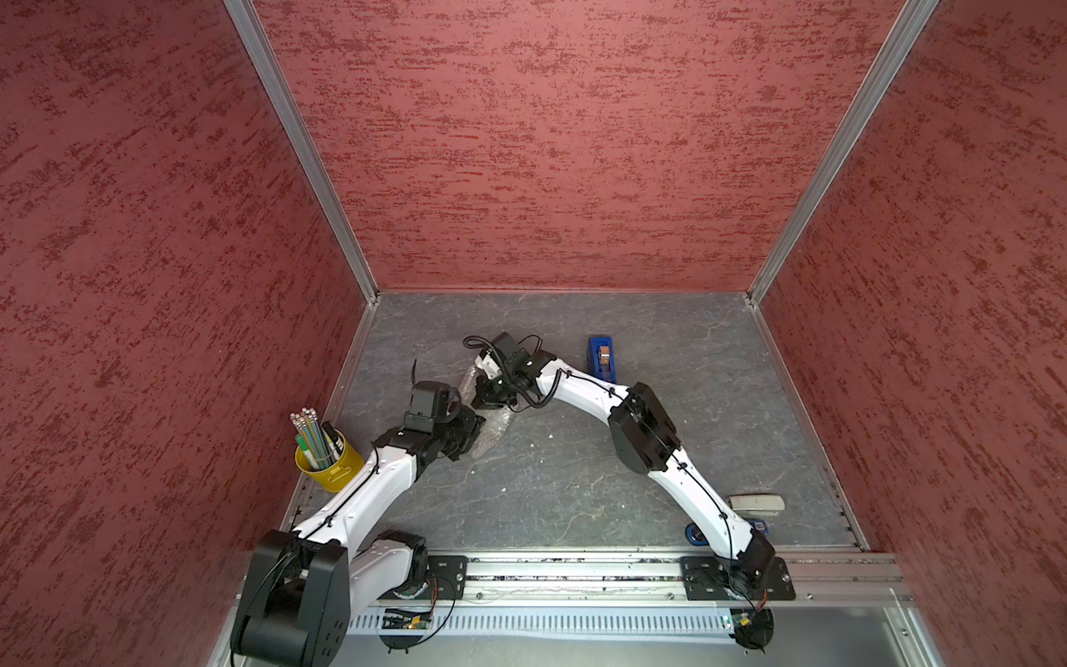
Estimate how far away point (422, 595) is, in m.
0.73
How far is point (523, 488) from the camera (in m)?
0.86
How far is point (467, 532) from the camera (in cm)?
81.0
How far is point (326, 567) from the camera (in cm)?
40.6
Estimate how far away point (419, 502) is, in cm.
84.7
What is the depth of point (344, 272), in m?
1.12
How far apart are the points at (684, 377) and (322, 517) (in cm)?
85.6
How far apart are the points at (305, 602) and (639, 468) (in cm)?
46.3
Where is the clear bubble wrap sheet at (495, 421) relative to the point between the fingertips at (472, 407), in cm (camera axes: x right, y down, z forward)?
5.9, 2.5, -3.2
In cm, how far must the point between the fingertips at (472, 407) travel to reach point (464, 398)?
2.8
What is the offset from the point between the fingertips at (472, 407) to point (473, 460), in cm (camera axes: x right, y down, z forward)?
1.7, 10.0, -8.4
